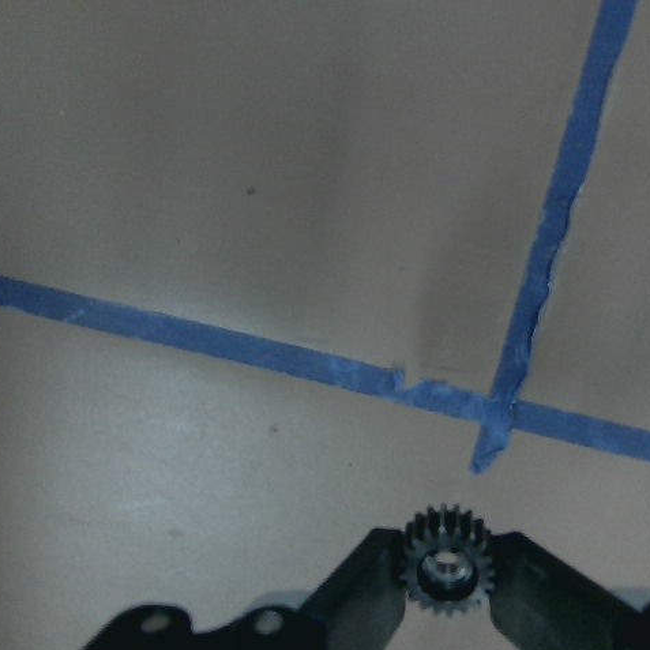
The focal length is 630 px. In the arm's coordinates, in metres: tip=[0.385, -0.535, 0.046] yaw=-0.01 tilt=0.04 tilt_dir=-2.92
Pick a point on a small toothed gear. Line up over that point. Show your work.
Small toothed gear: at (446, 575)
Going straight down, the gripper lands at: (443, 555)
Offset right in the image ≈ 0.000 m
Offset up in the image ≈ 0.003 m
Image right, in the arm's axes = (cos(yaw), sin(yaw)) = (cos(-0.01), sin(-0.01)) = (1.000, -0.010)
Image up, in the arm's axes = (-sin(yaw), cos(yaw)) = (0.010, 1.000)
Move = offset right · image right + offset up · image up = 0.000 · (1.000, -0.010) + 0.003 · (0.010, 1.000) = (0.000, 0.003) m
Target = tip + move = (0.385, -0.535) + (0.000, 0.003) = (0.385, -0.532) m
Distance to move = √(0.000² + 0.003²) = 0.003 m
Lined up to begin with (within 0.02 m)? 0.003 < 0.02, so yes
